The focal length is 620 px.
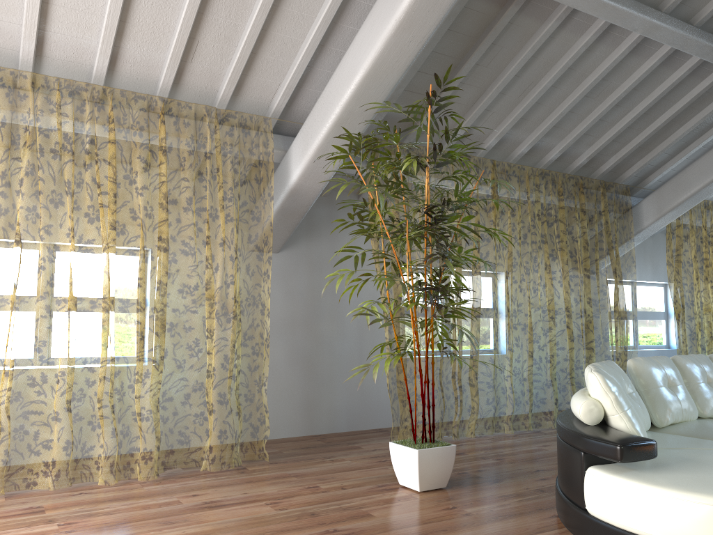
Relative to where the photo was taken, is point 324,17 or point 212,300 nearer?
point 324,17

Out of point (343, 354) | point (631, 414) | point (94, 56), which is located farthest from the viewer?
point (343, 354)

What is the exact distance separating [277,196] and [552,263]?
705cm

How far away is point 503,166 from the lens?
10255 mm

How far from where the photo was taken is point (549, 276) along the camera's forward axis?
14.3 metres

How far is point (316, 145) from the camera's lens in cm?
444

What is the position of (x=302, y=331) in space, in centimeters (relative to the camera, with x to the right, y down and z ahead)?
(-49, 59, 566)

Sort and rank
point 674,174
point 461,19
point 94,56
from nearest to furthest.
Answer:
point 94,56 → point 461,19 → point 674,174

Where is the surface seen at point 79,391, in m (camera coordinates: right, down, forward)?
(-4.65, 2.09, 10.36)

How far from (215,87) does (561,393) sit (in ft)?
26.3

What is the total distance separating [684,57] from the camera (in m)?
5.43

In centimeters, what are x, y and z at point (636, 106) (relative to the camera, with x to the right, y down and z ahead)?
(267, -154, 590)

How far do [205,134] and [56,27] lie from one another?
7.03 metres

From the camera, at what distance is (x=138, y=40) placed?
13.1 ft

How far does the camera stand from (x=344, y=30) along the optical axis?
14.2 feet

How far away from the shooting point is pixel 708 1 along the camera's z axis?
4.90 metres

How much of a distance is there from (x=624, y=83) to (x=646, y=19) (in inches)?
41.3

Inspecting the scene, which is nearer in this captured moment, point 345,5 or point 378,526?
point 378,526

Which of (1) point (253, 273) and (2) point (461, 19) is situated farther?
(1) point (253, 273)

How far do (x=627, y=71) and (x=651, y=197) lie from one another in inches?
78.4

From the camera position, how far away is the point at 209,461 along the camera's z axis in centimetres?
948

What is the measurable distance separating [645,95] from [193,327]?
7.66 m

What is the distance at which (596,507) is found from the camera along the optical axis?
105 inches
